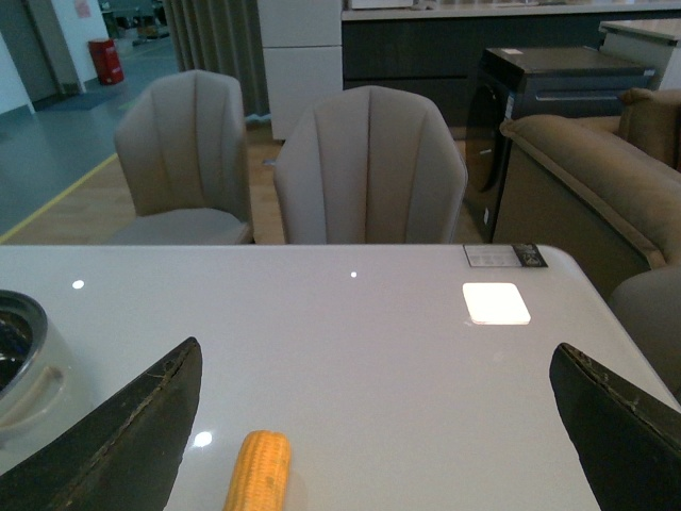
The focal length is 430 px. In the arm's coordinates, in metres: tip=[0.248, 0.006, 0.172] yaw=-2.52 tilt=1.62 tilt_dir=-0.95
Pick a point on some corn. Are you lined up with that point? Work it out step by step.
Corn: at (259, 473)
Spot straight below the gripper: below the image
Gap right in the image ≈ -0.089 m
Gap up in the image ≈ 0.167 m
Image right, in the arm's axes = (cos(yaw), sin(yaw)) = (cos(-2.52), sin(-2.52)) = (-0.813, -0.582)
Image up, in the arm's axes = (-sin(yaw), cos(yaw)) = (0.582, -0.813)
Move = gap right × image right + gap up × image up = -0.089 × (-0.813, -0.582) + 0.167 × (0.582, -0.813) = (0.170, -0.084) m
Target = tip + move = (0.248, 0.006) + (0.170, -0.084) = (0.418, -0.078) m
Length of the move = √(0.170² + (-0.084)²) = 0.190 m
Lined up (within 0.02 m)? 0.190 ≥ 0.02, so no
